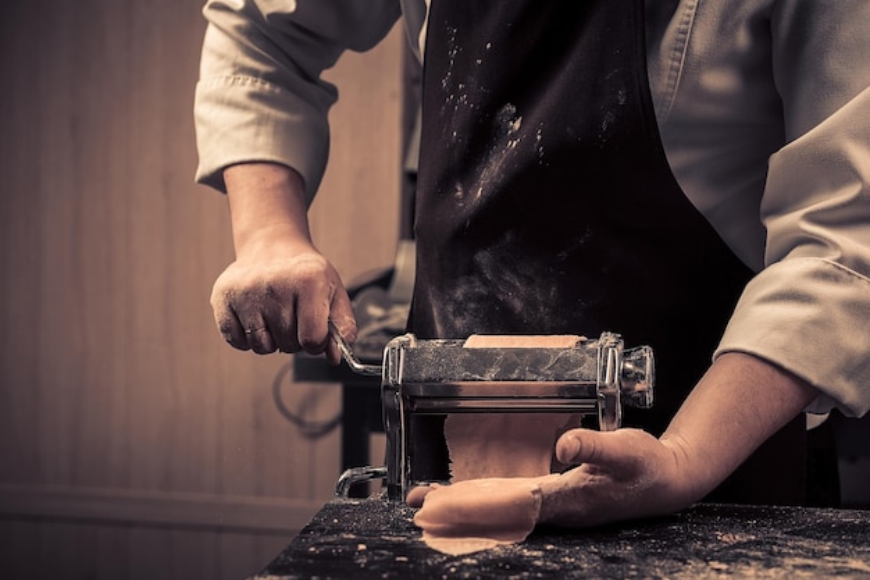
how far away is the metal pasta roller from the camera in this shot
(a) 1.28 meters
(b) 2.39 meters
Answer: (a)
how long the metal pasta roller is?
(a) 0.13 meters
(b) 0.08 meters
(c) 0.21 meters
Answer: (c)
